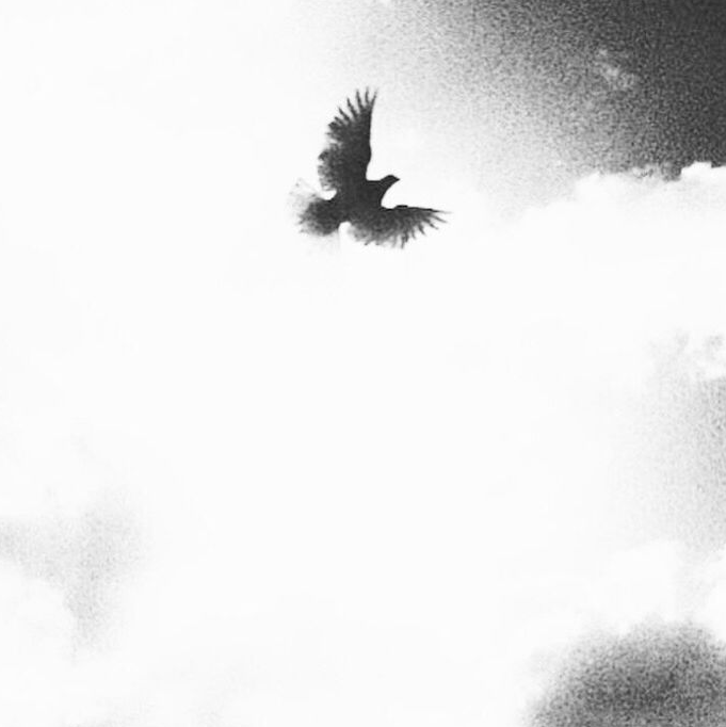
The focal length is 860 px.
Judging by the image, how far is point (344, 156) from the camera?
1379 cm

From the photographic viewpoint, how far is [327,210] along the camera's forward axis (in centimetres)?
1410

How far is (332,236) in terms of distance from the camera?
46.7 feet

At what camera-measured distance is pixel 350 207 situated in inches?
551
